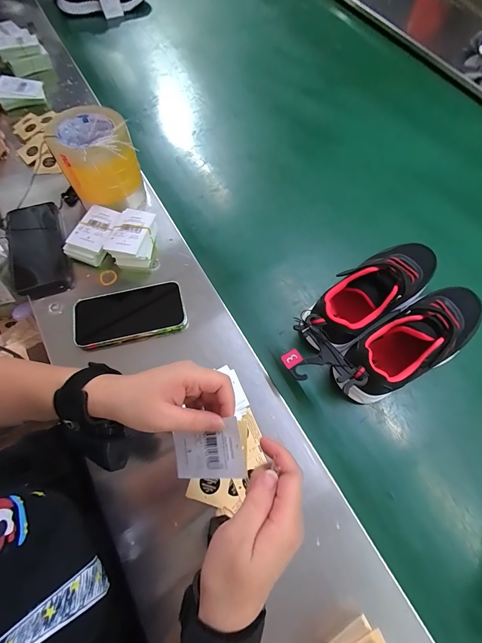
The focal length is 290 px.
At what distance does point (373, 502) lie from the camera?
13.61 inches

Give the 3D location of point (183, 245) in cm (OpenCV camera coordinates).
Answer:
(-9.2, -12.1, 45.9)

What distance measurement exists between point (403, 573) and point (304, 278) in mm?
385

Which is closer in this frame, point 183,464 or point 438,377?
point 183,464

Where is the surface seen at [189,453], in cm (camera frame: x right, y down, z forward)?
(-4.8, 12.3, 26.8)

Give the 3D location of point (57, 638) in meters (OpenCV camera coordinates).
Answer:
(-0.132, 0.227, 0.207)

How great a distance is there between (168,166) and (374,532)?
0.657m

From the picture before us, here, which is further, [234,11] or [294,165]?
[234,11]

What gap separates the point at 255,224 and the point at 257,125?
10.07 inches

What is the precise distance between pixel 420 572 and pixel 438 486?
0.094 m

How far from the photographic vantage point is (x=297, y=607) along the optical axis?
0.322 m

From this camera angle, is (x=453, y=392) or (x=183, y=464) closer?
(x=183, y=464)

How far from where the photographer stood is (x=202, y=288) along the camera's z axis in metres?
0.441

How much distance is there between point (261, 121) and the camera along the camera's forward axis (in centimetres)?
61.5

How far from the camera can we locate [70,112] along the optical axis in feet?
1.340

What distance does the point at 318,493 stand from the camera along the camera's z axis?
0.339 metres

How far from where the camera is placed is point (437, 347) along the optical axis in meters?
0.340

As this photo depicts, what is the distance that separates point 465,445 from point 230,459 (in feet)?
1.086

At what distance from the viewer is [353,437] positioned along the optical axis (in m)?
0.377

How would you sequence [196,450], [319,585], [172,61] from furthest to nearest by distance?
[172,61]
[319,585]
[196,450]

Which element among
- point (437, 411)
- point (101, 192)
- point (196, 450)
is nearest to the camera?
point (196, 450)

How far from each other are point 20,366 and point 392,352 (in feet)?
1.444

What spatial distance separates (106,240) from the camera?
0.417 meters
